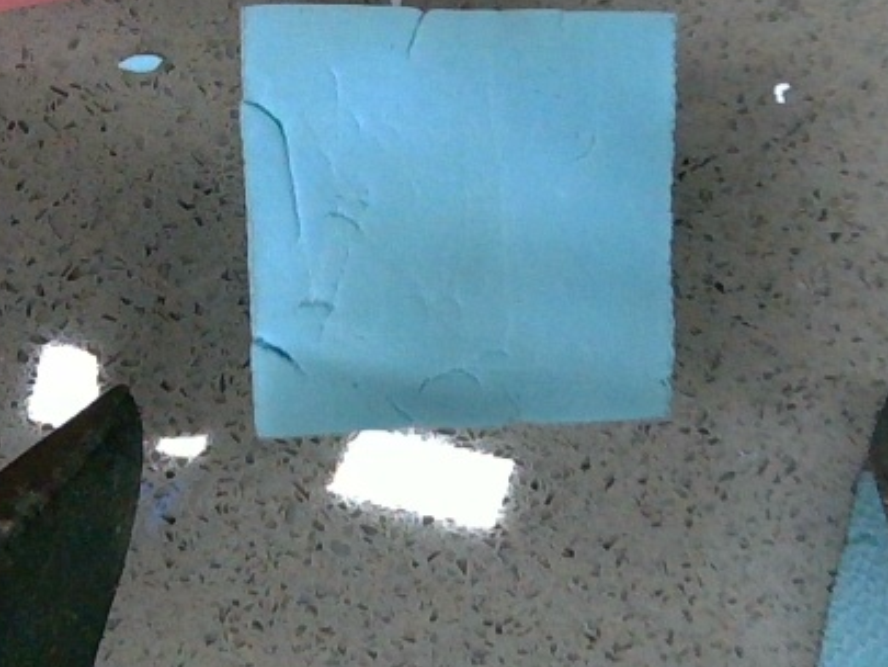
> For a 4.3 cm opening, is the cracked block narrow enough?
No
